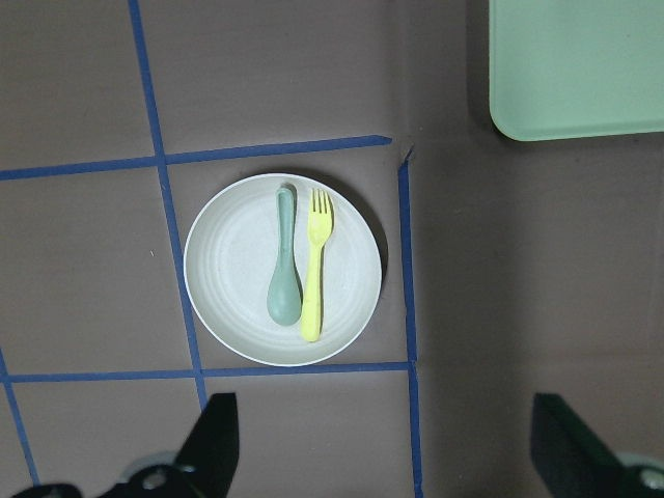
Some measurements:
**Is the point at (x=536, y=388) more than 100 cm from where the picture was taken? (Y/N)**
N

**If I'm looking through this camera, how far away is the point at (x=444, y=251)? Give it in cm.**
48.9

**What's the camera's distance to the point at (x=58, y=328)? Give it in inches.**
21.8

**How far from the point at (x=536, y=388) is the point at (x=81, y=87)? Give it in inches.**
22.0

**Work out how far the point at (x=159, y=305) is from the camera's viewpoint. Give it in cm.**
53.5

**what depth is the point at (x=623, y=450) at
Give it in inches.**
20.9

